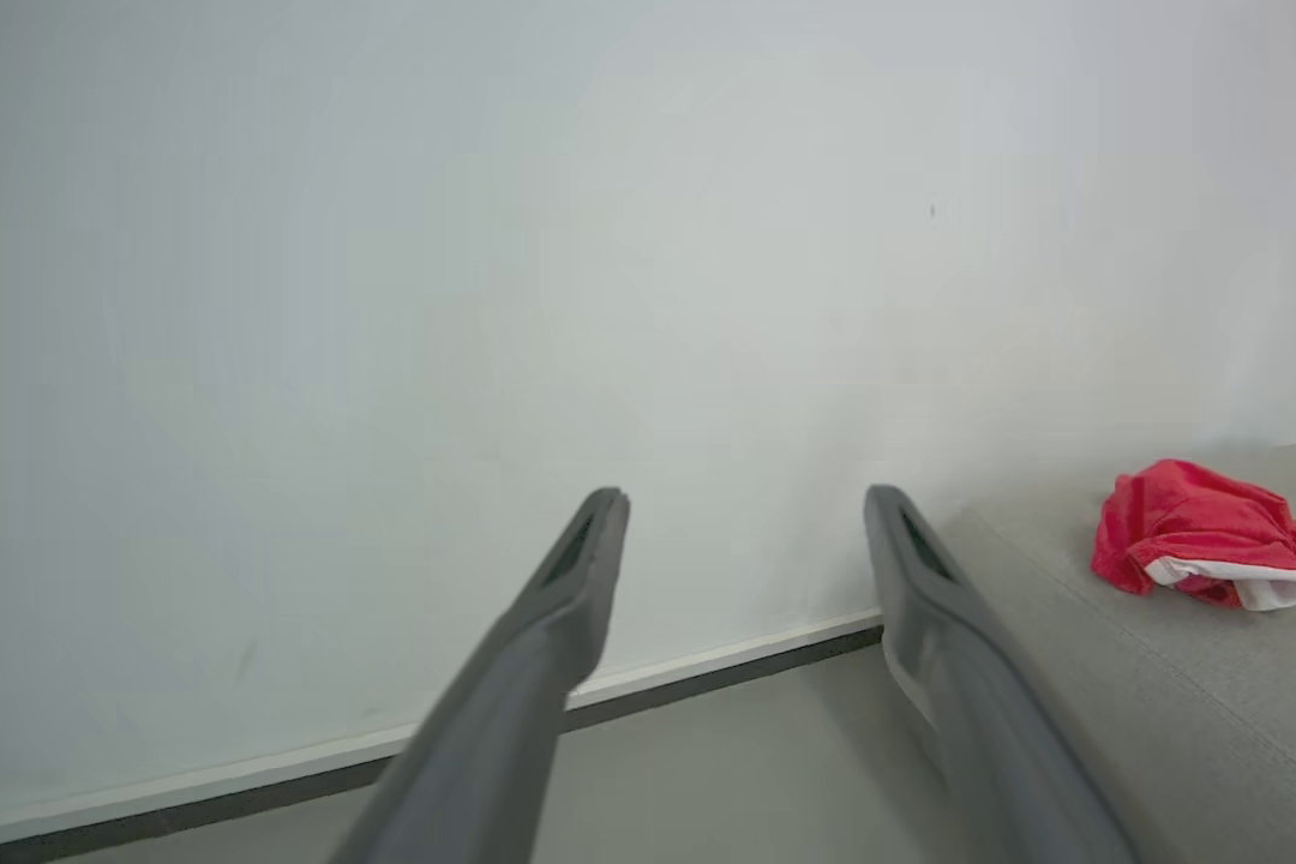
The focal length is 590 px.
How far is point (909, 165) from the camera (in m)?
0.528
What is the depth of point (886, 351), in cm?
62.1
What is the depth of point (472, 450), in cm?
48.0
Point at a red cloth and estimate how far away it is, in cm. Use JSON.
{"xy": [1197, 529], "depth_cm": 44.5}
